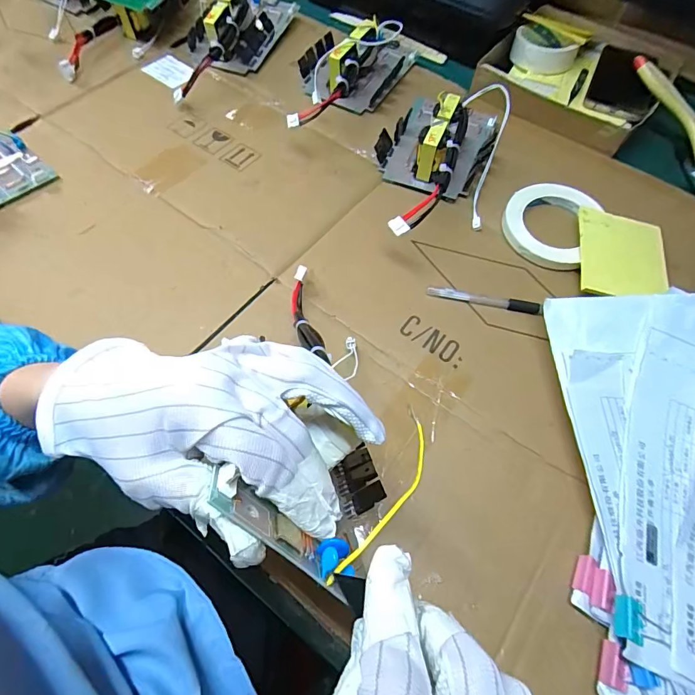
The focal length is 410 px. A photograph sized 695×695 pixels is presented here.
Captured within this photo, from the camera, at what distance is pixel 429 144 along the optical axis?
1.463 ft

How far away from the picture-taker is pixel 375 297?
0.415 m

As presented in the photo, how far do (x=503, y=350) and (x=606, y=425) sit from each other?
0.104 m

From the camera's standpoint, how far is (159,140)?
520mm

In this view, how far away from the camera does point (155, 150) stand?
515 millimetres

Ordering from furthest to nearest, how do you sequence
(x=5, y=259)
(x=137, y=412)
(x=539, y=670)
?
(x=5, y=259) > (x=539, y=670) > (x=137, y=412)

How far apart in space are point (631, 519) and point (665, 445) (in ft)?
0.253

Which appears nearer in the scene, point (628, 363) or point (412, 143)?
point (628, 363)

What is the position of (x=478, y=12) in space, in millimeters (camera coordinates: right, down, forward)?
(187, -477, 586)

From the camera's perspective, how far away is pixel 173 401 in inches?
6.85

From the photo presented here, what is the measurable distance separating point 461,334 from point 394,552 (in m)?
0.264

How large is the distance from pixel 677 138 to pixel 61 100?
82.5 cm

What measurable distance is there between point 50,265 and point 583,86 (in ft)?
2.311

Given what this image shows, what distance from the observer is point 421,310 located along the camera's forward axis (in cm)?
41.2

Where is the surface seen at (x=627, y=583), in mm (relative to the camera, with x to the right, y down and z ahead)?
(195, 164, 286)

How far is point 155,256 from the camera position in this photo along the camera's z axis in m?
0.440

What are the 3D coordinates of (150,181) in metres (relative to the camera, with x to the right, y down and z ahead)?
(-0.229, -0.194, 0.480)

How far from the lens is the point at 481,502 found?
33.5cm

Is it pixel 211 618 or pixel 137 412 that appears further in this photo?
pixel 211 618

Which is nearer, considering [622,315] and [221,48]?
[622,315]

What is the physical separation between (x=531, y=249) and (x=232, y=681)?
1.669 ft

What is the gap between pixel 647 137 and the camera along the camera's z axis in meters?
0.574

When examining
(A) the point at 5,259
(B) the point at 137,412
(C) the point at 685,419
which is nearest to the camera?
(B) the point at 137,412
